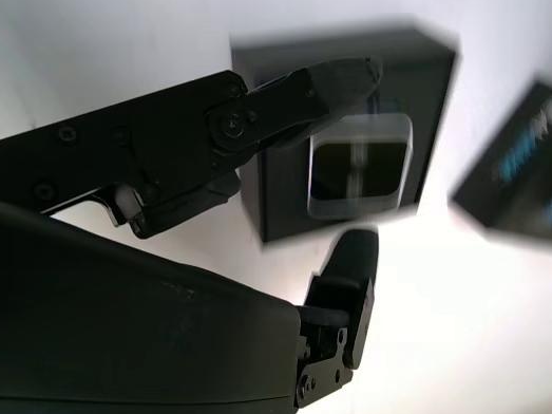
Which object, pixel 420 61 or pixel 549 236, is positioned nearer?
pixel 420 61

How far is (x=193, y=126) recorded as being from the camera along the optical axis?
0.086 meters

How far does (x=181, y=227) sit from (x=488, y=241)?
9.47 inches

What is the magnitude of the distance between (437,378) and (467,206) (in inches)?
10.54

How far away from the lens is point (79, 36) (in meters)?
0.153

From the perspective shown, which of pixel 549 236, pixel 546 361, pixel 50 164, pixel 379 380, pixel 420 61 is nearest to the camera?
pixel 50 164

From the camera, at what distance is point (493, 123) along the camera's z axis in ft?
0.825

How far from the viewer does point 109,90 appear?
16.8cm

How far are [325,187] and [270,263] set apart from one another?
9.3 centimetres

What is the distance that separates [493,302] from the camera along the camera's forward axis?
0.389 meters

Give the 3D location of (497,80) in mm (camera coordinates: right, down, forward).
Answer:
(125, -71, 233)

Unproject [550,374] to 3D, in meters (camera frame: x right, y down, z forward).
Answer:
(0.371, 0.226, 0.564)

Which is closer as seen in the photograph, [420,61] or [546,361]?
[420,61]

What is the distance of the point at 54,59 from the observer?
0.509ft

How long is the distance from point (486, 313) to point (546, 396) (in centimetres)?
35.1

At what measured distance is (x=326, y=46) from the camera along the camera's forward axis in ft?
0.557

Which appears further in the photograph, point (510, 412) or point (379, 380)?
point (510, 412)

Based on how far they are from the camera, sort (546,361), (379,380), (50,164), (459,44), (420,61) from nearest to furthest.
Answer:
(50,164) < (420,61) < (459,44) < (379,380) < (546,361)

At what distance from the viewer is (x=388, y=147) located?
178mm

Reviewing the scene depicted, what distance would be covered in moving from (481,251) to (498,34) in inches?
7.01

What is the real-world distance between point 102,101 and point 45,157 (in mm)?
111

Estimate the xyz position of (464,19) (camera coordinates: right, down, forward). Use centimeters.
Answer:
(9.3, -9.3, 20.3)

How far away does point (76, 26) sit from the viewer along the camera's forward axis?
0.151 metres
